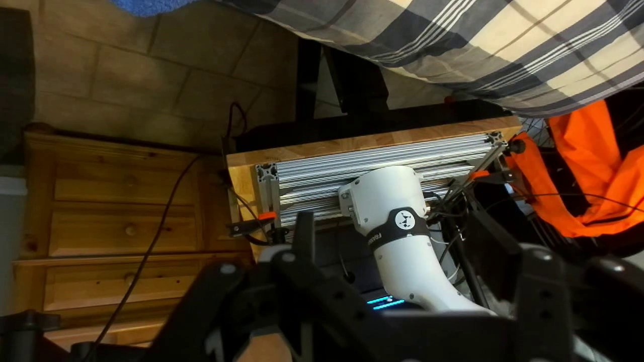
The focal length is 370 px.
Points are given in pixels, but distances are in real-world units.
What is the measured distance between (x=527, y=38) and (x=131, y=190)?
5.016ft

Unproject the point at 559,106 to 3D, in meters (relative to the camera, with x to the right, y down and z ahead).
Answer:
(0.563, -0.186, 0.885)

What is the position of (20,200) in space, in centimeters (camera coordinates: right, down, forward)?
(-121.0, 6.7, 147.2)

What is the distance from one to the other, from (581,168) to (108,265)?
1.721 metres

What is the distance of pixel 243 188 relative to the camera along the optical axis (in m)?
0.678

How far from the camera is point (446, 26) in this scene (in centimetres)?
55.3

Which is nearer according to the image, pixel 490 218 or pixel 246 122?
pixel 490 218

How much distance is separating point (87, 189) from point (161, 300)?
0.532 m

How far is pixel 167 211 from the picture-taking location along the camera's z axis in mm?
1627

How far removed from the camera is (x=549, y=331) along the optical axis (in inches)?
3.15

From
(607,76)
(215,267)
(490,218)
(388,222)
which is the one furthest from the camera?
(607,76)

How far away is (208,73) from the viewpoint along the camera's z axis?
138.0 centimetres

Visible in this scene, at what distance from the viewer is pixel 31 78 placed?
124.0 cm

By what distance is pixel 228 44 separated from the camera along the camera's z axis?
1.286 meters

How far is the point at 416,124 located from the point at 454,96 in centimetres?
16.9

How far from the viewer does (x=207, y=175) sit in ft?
5.988

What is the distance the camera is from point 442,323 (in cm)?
9.3

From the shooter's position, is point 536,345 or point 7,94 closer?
point 536,345

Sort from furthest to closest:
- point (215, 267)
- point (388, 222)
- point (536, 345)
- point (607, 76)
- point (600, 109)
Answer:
point (600, 109), point (607, 76), point (388, 222), point (215, 267), point (536, 345)

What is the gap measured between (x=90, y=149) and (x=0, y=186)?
1.154 ft

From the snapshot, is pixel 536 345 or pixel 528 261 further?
pixel 528 261

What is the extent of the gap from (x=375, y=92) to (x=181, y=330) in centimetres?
74.5

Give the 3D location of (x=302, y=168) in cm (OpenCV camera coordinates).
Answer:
(-4.1, -2.9, 67.6)
